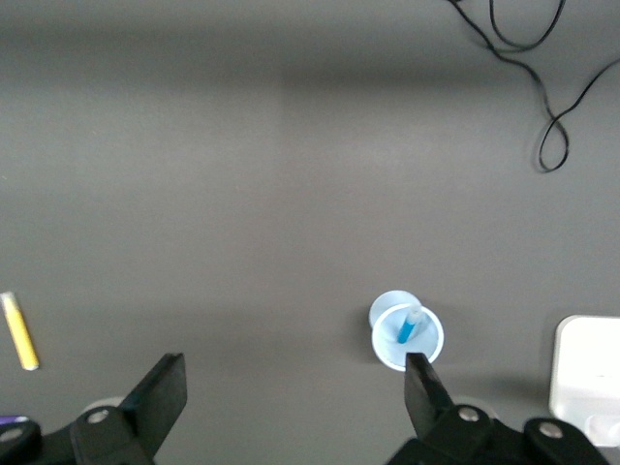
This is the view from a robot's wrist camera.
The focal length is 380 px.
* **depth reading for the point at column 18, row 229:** 0.60 metres
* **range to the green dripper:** green dripper not found
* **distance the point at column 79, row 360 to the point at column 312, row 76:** 0.59 metres
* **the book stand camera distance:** not in this picture
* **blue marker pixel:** column 408, row 325
